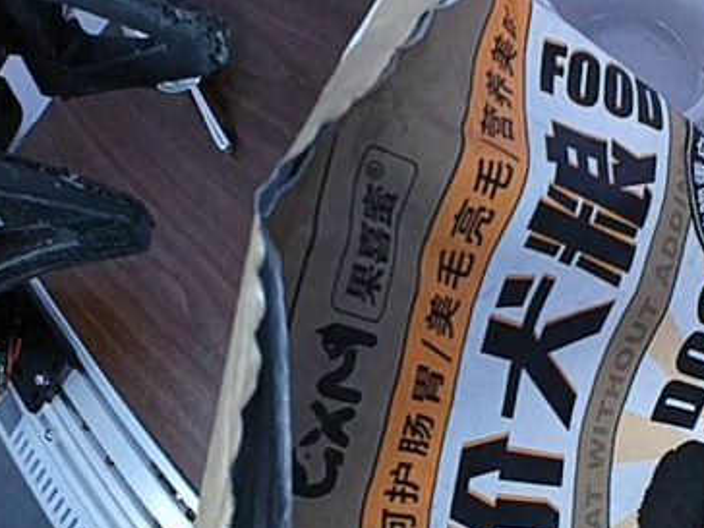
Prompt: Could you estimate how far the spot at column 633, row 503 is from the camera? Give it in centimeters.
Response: approximately 19.8 cm

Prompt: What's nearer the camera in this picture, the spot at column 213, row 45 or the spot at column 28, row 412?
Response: the spot at column 213, row 45

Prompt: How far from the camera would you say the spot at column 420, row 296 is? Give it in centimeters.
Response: approximately 15.8 cm

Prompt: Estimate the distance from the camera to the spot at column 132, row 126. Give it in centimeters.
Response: approximately 55.0 cm

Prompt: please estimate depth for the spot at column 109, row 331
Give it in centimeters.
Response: approximately 49.9 cm

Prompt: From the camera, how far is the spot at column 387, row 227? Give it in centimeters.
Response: approximately 15.3 cm

